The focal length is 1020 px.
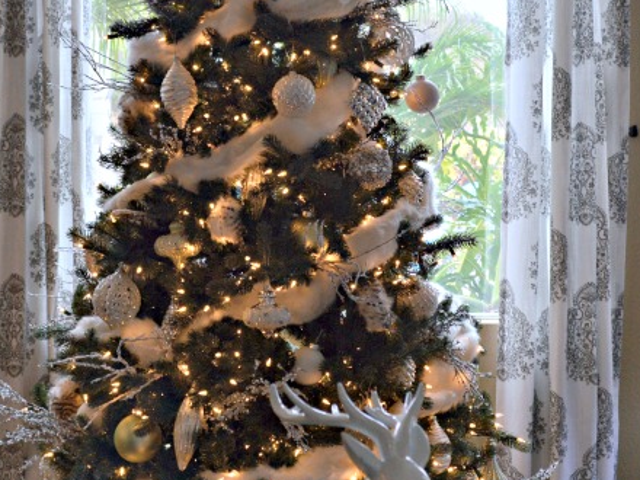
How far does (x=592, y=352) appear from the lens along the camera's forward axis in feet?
9.75

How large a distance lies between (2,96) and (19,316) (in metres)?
0.63

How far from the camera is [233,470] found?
1.94 meters

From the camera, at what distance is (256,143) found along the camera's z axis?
1936 millimetres

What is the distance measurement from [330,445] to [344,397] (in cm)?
74

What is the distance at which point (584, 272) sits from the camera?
296cm

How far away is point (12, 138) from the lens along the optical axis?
293 cm

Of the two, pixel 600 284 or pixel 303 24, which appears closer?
pixel 303 24

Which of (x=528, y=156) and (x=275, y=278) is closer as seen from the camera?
(x=275, y=278)

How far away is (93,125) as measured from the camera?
305 cm

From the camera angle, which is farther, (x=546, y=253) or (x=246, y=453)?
(x=546, y=253)

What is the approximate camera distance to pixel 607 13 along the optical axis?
298cm

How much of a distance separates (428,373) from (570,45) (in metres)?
1.32

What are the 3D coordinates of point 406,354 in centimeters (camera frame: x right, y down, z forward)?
(17, 22, 197)

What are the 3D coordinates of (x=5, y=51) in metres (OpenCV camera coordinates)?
(-0.91, -0.54, 2.90)

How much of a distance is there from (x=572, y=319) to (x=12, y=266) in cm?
162

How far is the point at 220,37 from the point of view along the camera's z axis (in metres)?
1.96

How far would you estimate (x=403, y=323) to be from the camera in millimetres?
1986

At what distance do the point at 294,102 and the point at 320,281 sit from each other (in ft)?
1.14

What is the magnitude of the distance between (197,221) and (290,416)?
696mm

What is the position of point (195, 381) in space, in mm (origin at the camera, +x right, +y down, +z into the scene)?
(-233, 264, 1923)
